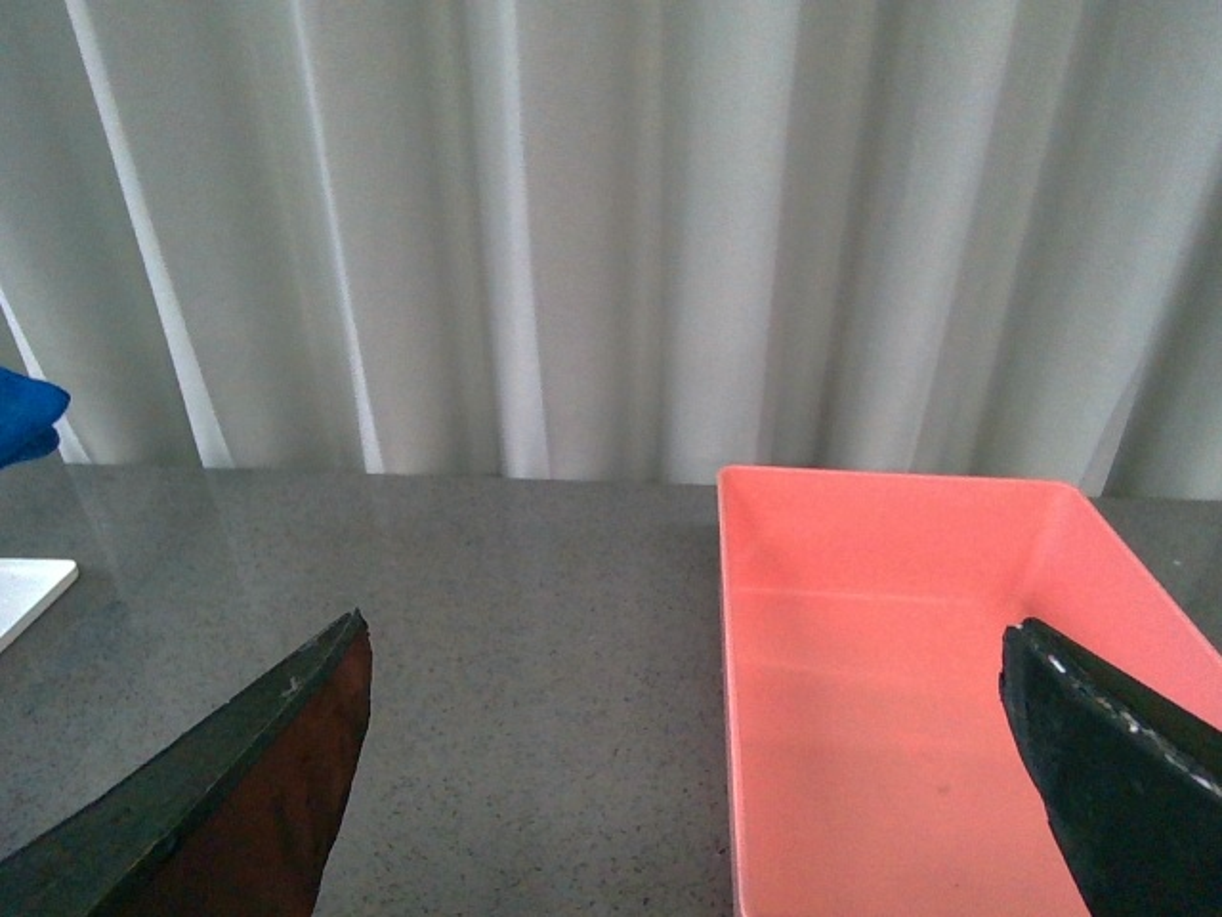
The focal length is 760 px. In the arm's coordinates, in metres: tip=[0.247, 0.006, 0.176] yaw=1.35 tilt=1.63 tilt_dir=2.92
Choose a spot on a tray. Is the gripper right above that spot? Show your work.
Tray: pixel (884, 797)
Going straight down, the gripper lands: below the image
Offset right in the image ≈ 0.136 m
Offset up in the image ≈ 0.213 m
Image right, in the arm's axes = (cos(yaw), sin(yaw)) = (cos(1.35), sin(1.35)) = (0.219, 0.976)
Image up, in the arm's axes = (-sin(yaw), cos(yaw)) = (-0.976, 0.219)
Move = offset right * image right + offset up * image up = 0.136 * (0.219, 0.976) + 0.213 * (-0.976, 0.219) = (-0.178, 0.179) m
New position = tip + move = (0.247, 0.006) + (-0.178, 0.179) = (0.069, 0.185) m
Distance to move = sqrt((-0.178)^2 + 0.179^2) = 0.252 m
Lined up (within 0.02 m)? 0.252 >= 0.02, so no
